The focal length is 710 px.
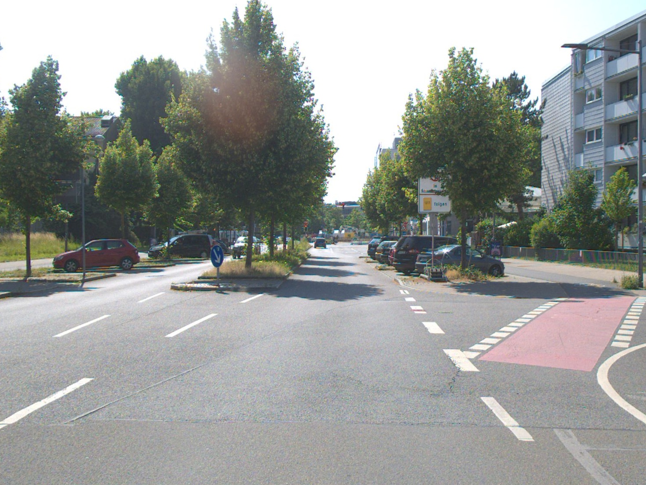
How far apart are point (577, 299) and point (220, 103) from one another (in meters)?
14.1

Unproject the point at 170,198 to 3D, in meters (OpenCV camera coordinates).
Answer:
(-10.03, -2.74, 46.72)

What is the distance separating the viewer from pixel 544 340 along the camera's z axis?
10.6 m

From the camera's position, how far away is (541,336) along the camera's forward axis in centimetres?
1107

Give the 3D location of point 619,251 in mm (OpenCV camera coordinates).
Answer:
(15756, 462, 36884)

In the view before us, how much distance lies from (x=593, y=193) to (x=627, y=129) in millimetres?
10394

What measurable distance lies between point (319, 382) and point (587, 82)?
4615 centimetres

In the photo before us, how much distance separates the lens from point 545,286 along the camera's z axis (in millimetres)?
22318

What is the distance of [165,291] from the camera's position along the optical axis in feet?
65.1

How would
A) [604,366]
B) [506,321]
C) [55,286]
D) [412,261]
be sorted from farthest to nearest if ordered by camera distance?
1. [412,261]
2. [55,286]
3. [506,321]
4. [604,366]

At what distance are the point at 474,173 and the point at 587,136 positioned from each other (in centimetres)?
2731

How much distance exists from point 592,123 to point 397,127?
1070 inches

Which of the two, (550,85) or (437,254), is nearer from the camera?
(437,254)

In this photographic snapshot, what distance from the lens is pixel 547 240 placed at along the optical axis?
142ft

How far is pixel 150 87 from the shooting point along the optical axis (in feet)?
262

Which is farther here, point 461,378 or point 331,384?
point 461,378

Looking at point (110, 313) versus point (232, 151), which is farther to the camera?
point (232, 151)

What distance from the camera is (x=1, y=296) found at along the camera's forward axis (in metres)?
18.8

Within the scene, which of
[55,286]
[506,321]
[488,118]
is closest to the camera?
[506,321]

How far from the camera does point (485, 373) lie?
8095 mm

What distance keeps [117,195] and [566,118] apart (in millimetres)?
36129

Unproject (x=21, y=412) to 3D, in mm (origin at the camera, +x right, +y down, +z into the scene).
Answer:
(-2527, 1354, 6032)

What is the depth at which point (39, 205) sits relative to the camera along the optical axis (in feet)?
85.7
